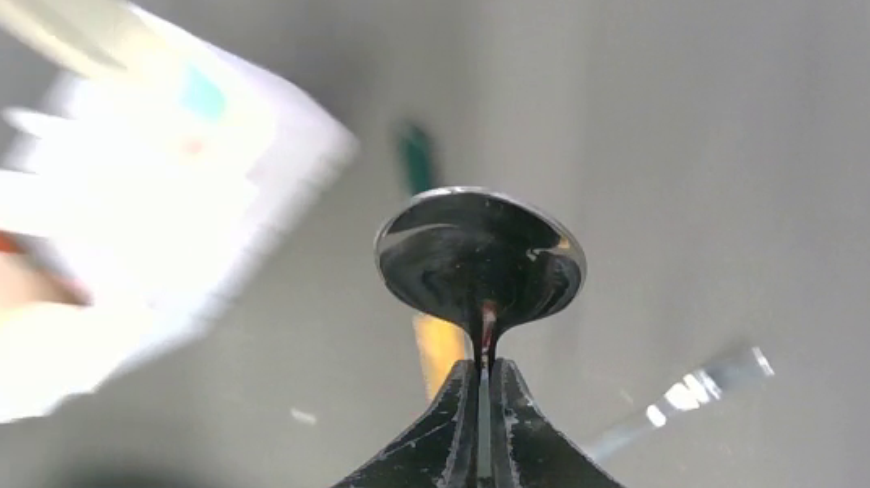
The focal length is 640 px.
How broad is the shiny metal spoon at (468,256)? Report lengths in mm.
40

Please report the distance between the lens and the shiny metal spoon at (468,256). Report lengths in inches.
5.6

